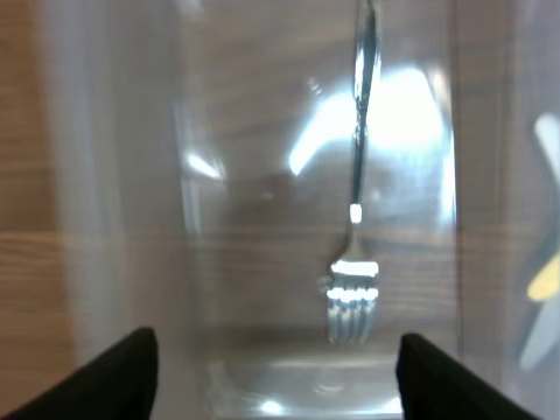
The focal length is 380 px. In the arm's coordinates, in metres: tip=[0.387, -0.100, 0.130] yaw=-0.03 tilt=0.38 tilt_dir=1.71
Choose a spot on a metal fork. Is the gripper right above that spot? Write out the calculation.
Metal fork: at (352, 272)
Where the gripper would land: (293, 247)
Gap right in the picture ≈ 0.036 m
Gap up in the picture ≈ -0.015 m
Picture right, in the arm's axes = (cos(yaw), sin(yaw)) = (cos(-0.03), sin(-0.03)) = (1.000, -0.030)
Picture up, in the arm's axes = (-sin(yaw), cos(yaw)) = (0.030, 1.000)
Move = gap right × picture right + gap up × picture up = 0.036 × (1.000, -0.030) + (-0.015) × (0.030, 1.000) = (0.036, -0.016) m
New position = tip + move = (0.387, -0.100) + (0.036, -0.016) = (0.423, -0.116) m
Distance to move = √(0.036² + (-0.016)²) = 0.039 m
Lined up (within 0.02 m)? 0.039 ≥ 0.02, so no
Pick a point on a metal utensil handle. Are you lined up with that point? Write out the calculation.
Metal utensil handle: at (368, 23)
Where the gripper would land: (293, 247)
Gap right in the picture ≈ 0.040 m
Gap up in the picture ≈ 0.131 m
Picture right, in the arm's axes = (cos(yaw), sin(yaw)) = (cos(-0.03), sin(-0.03)) = (1.000, -0.030)
Picture up, in the arm's axes = (-sin(yaw), cos(yaw)) = (0.030, 1.000)
Move = gap right × picture right + gap up × picture up = 0.040 × (1.000, -0.030) + 0.131 × (0.030, 1.000) = (0.044, 0.130) m
New position = tip + move = (0.387, -0.100) + (0.044, 0.130) = (0.431, 0.030) m
Distance to move = √(0.044² + 0.130²) = 0.137 m
Lined up (within 0.02 m)? 0.137 ≥ 0.02, so no
